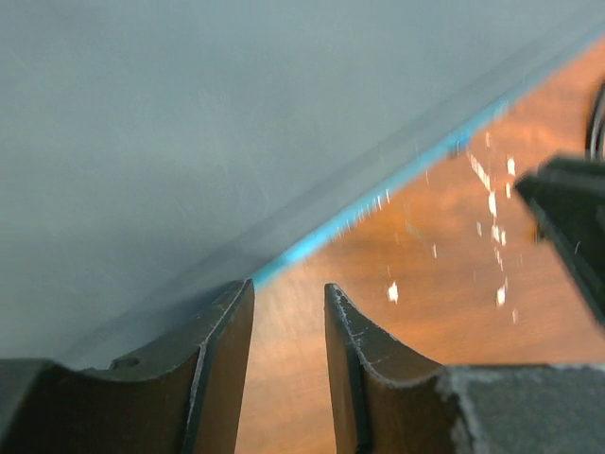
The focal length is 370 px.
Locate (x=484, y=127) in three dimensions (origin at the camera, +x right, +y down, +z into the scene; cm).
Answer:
(12.7, -7.4, 26.5)

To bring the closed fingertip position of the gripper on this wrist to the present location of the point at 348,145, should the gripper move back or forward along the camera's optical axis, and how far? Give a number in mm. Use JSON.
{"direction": "forward", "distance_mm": 20}

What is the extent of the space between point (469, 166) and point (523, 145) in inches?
2.42

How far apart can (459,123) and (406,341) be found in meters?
0.14

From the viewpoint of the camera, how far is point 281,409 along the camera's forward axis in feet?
0.67

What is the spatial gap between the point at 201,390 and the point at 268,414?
0.15 m

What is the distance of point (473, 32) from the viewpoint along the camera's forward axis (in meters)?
0.20

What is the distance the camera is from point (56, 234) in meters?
0.13

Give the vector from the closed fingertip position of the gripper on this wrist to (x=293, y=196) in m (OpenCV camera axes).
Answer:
(0.002, -0.039, 0.010)

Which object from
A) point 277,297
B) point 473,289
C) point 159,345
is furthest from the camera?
point 473,289

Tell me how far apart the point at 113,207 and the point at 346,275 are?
5.24 inches

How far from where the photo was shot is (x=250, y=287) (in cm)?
13.7

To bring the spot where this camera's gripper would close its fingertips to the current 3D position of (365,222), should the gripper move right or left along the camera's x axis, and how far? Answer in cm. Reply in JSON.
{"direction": "right", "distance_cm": 4.3}

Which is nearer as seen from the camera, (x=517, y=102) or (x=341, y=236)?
(x=341, y=236)

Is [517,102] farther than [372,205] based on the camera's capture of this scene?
Yes

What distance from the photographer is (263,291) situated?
19.9 centimetres

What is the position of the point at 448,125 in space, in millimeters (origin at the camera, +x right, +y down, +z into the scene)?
(74, -56, 195)

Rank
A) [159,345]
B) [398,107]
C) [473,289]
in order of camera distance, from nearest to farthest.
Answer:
[159,345], [398,107], [473,289]

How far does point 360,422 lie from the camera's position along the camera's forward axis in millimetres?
62

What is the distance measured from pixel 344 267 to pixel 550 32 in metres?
0.20

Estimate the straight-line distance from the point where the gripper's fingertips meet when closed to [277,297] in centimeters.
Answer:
5.6

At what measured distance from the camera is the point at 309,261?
210mm

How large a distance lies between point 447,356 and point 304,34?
0.729 ft

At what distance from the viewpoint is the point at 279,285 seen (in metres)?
0.20

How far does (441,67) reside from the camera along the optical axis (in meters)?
0.19

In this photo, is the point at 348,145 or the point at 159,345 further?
the point at 348,145

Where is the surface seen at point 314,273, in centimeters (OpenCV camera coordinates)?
(0.3, 2.5, 21.2)
